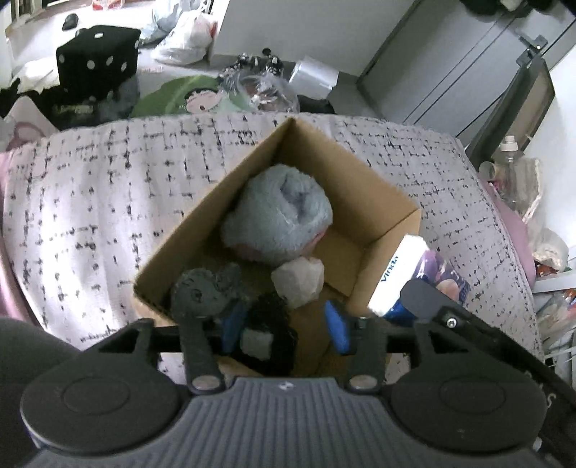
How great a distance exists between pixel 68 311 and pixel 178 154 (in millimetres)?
193

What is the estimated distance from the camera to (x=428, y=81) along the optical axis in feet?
3.303

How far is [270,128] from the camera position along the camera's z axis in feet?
1.074

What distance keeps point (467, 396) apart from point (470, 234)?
0.469m

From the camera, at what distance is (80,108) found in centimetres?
68.6

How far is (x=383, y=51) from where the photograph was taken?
117.4cm

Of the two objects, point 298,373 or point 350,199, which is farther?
point 350,199

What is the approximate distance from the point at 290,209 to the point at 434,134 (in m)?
0.502

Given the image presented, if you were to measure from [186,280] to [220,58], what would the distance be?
1220mm

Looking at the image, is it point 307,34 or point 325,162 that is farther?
point 307,34

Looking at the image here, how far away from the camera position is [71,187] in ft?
0.662

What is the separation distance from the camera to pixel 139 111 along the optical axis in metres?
0.790

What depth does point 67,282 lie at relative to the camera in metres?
0.174

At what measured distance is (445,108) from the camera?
98.1 cm

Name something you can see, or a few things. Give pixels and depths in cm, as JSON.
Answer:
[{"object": "fluffy blue plush", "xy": [277, 212], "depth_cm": 19.8}]

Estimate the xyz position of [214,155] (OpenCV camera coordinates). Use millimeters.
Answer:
(-78, -94, 280)

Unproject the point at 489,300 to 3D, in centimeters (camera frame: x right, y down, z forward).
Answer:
(35.5, 10.4, 35.7)

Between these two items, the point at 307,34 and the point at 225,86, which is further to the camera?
the point at 307,34
